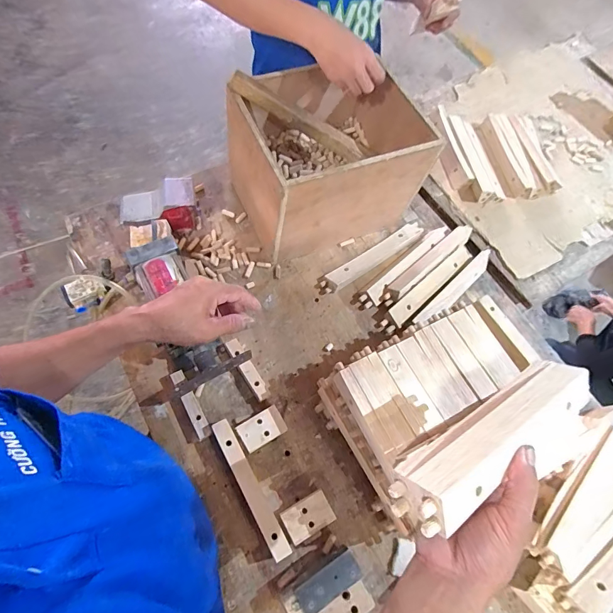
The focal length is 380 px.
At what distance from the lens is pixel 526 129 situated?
3.447 ft

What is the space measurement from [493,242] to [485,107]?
0.460 metres

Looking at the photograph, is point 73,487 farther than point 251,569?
No

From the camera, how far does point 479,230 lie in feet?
3.028

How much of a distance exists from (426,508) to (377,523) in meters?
0.386

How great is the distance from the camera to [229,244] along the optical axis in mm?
799

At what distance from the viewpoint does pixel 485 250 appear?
2.869 ft

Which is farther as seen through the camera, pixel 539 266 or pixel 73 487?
pixel 539 266

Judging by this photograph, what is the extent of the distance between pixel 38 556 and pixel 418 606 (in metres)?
0.294

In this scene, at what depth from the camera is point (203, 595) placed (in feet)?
1.345

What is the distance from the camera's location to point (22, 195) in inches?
67.77

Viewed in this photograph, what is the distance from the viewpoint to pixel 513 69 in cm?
119.9

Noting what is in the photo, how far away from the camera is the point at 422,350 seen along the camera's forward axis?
60.6 centimetres

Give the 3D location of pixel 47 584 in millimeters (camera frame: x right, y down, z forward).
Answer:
(-144, 155, 200)

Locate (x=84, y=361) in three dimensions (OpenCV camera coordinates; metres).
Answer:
(-0.262, 0.065, 0.430)

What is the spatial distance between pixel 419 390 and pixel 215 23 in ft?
8.655

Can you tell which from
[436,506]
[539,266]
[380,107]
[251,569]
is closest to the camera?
[436,506]

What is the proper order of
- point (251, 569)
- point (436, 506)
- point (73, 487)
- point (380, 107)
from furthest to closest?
point (380, 107) → point (251, 569) → point (436, 506) → point (73, 487)

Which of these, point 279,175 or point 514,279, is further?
point 514,279

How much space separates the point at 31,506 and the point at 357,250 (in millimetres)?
747

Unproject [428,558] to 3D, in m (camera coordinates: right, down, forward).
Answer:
(0.104, 0.218, 0.339)

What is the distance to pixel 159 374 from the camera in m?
0.678

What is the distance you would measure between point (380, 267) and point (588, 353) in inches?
37.39
